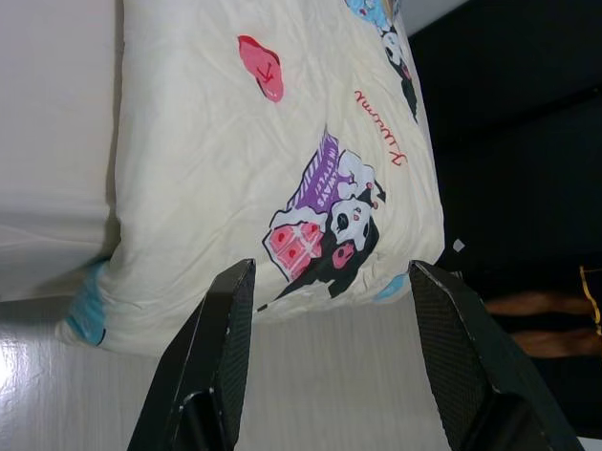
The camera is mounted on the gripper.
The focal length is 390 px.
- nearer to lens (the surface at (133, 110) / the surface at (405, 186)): surface at (133, 110)
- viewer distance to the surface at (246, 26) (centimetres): 39.1
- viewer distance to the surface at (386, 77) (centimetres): 67.3
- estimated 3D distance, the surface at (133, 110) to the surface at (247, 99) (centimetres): 11.4
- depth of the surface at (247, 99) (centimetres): 36.6
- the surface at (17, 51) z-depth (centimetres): 25.6
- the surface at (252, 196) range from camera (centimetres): 34.6
